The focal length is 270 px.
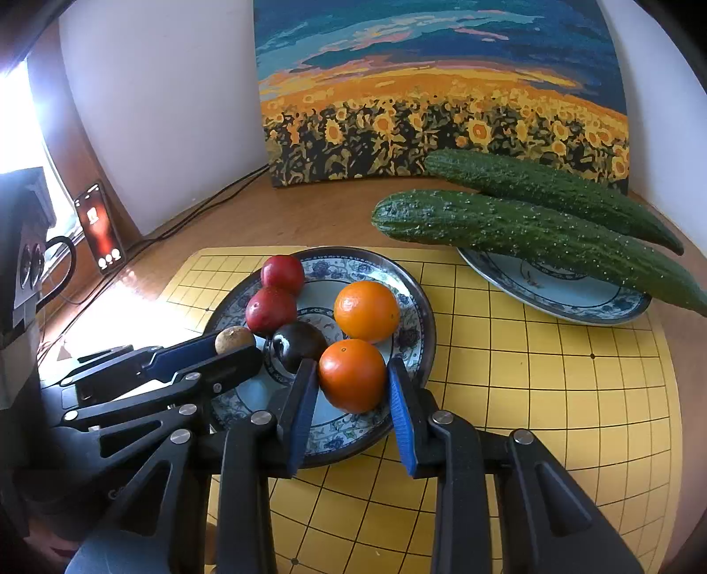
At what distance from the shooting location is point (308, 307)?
17.8 centimetres

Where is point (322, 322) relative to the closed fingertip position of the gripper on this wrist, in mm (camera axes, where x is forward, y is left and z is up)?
(38, 21, 21)

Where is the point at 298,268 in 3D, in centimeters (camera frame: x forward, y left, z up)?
(17.3, 3.7, 1.8)

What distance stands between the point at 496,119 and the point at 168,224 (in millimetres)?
526

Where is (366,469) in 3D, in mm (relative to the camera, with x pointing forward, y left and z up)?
(109, -5, -81)

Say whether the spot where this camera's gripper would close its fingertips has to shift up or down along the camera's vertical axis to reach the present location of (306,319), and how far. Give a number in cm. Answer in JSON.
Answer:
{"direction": "up", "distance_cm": 2.2}

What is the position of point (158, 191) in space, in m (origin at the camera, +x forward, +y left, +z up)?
(0.363, 0.348, 0.186)

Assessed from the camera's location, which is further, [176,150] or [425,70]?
[176,150]

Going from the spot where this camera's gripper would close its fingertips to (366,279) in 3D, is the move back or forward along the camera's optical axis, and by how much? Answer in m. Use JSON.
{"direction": "forward", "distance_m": 0.052}

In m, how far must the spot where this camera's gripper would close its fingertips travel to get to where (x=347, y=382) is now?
0.02

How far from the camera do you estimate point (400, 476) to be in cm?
10.4

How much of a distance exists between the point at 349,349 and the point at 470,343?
0.07 metres

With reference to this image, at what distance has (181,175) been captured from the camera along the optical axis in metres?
0.37

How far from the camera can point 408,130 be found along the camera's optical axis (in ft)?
0.86

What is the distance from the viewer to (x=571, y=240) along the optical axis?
4.30 inches

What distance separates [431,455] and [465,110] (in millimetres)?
315

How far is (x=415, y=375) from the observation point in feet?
0.41

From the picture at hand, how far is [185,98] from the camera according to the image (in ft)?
0.92

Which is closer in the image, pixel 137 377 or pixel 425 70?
pixel 137 377

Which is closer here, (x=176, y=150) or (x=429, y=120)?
(x=429, y=120)

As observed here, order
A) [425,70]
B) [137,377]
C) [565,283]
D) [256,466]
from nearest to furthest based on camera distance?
[256,466] → [137,377] → [565,283] → [425,70]

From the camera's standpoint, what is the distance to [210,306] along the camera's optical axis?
208 mm

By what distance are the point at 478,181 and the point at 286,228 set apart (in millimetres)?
192

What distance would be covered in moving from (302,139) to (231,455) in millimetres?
347

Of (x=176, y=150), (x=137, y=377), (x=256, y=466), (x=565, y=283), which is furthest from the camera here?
(x=176, y=150)

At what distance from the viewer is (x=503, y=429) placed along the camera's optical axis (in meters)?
0.11

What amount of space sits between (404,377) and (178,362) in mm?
123
